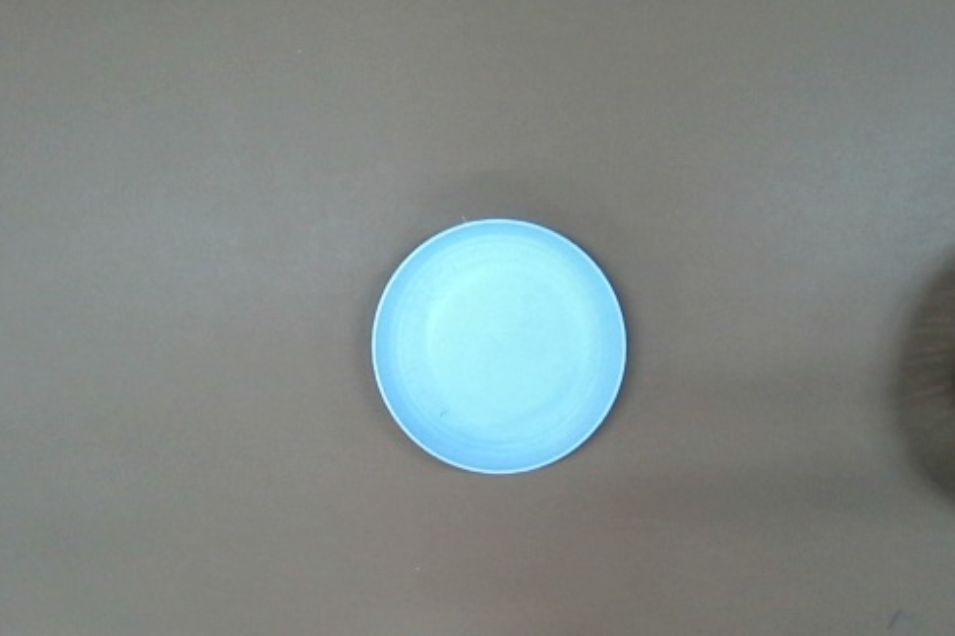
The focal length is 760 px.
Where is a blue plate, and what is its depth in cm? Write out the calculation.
Position in the image: (498, 343)
Opposite edges: (372, 346), (625, 346)
Size in the image = 625 - 372 = 253 px
Physical size ≈ 19.8 cm
Depth = focal length × physical size / size in the image = 760 × 19.8 / 253 = 59.5 cm
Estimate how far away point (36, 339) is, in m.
0.622
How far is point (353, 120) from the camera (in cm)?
58.7
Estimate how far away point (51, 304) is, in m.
0.617
